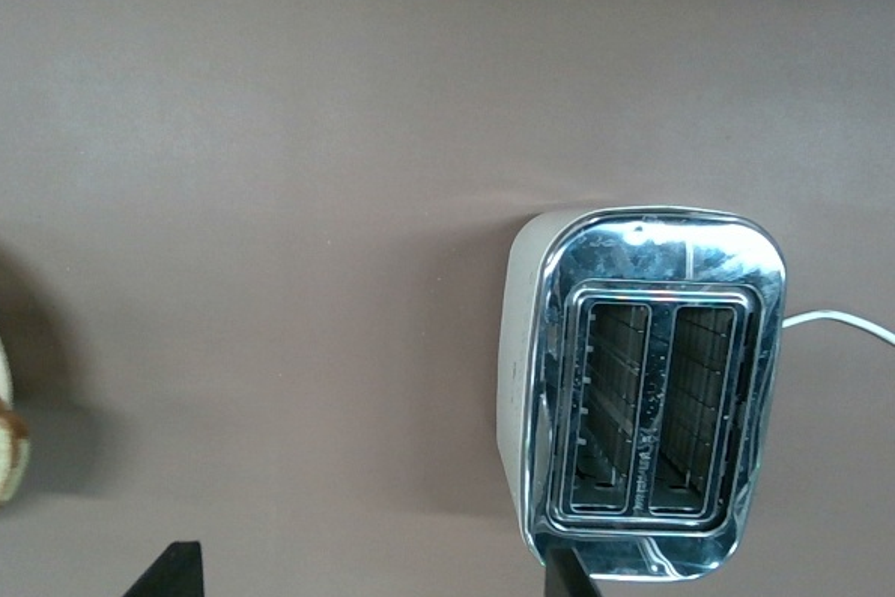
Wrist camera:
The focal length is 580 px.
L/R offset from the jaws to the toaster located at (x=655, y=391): right: 0.16m
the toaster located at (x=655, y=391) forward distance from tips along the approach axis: 0.20m
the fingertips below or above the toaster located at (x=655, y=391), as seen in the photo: below
